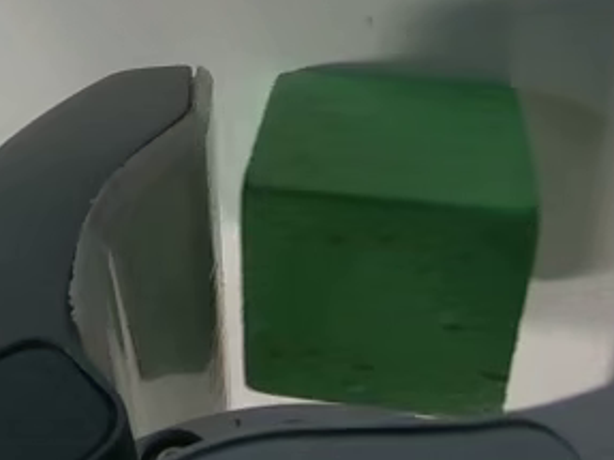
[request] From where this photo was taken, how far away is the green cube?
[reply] Around 0.109 m.
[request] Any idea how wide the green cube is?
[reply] Approximately 0.037 m.
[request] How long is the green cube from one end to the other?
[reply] Around 0.052 m, longest side.
